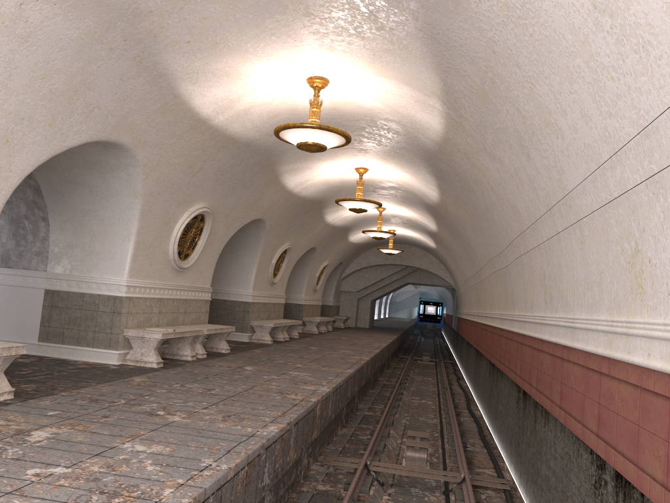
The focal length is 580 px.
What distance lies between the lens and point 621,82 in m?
3.06

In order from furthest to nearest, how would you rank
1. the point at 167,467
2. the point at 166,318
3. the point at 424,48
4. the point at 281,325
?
the point at 281,325 > the point at 166,318 > the point at 424,48 > the point at 167,467

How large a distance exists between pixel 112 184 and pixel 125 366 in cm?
257

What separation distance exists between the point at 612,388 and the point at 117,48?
529 cm

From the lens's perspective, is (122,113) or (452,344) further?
(452,344)

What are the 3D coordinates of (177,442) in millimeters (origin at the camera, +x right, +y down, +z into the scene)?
(-1205, 1460, 4442)

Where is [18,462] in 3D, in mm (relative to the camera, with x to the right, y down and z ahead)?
(-1983, 1322, 3637)

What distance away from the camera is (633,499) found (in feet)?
11.6

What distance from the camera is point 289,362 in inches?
415

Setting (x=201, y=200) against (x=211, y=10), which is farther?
(x=201, y=200)

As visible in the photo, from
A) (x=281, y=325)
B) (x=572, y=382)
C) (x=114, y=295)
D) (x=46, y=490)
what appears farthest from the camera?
(x=281, y=325)

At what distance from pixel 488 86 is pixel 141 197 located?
512 centimetres

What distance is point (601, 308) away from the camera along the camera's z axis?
4.12 meters

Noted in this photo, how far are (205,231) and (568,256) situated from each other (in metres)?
7.05

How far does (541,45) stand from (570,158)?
0.92 meters

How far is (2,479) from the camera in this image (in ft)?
10.9

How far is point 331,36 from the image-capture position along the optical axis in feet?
20.4

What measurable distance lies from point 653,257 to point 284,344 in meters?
11.8

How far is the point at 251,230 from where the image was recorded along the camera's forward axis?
13763 millimetres

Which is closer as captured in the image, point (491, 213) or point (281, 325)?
point (491, 213)

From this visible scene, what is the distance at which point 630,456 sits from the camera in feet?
11.1

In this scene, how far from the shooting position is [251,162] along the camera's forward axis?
10.1 m

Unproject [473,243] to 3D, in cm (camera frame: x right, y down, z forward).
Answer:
(298, -16, 1249)
